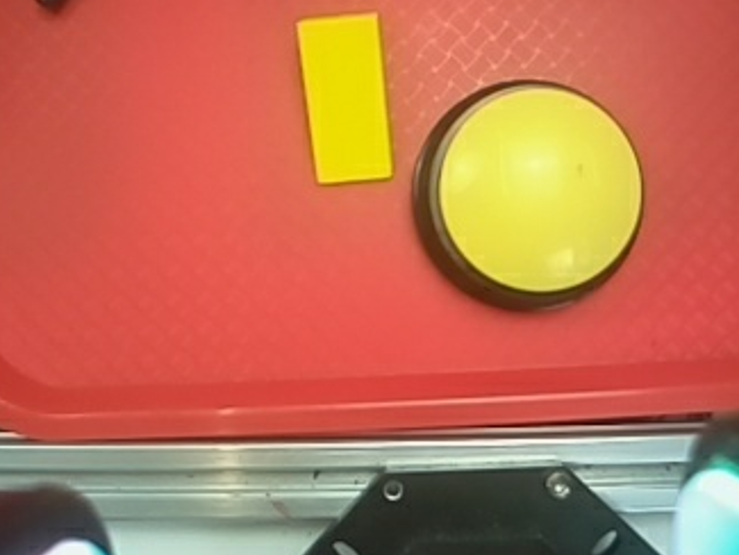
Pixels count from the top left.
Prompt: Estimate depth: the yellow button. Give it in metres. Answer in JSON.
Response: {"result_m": 0.26}

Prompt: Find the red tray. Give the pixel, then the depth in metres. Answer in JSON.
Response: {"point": [17, 278], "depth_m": 0.29}

